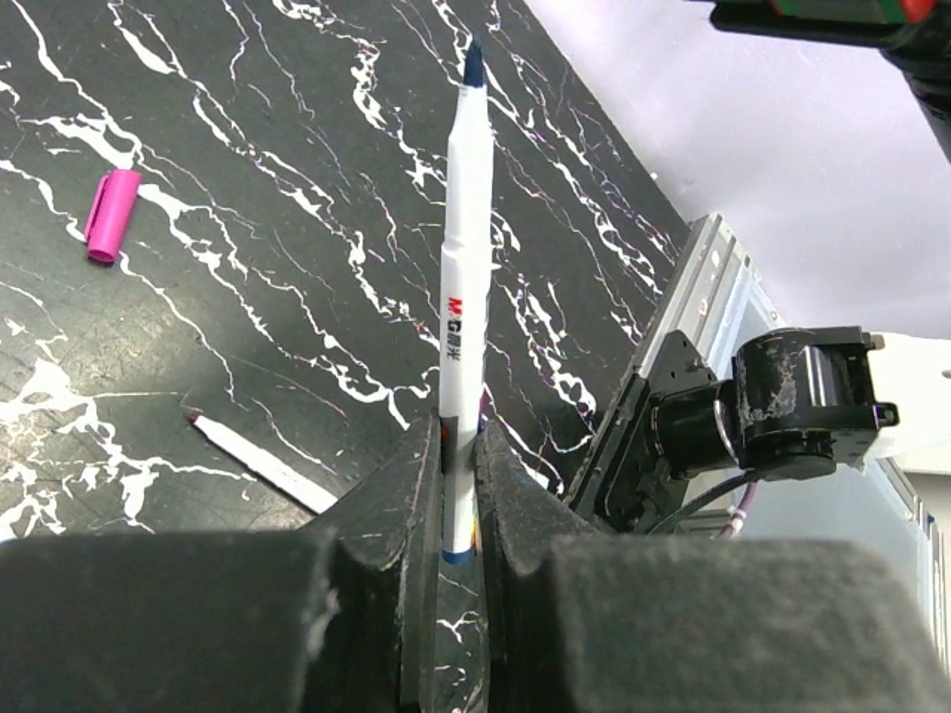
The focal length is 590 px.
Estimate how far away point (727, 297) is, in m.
0.59
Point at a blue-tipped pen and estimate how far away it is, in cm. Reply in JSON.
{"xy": [473, 77], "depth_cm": 9.8}
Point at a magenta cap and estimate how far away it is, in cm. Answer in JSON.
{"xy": [113, 201], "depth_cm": 24.5}
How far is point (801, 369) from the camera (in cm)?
33.7
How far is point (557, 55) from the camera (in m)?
0.52
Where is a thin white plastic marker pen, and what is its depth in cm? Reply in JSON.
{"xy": [467, 245], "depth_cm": 10.9}
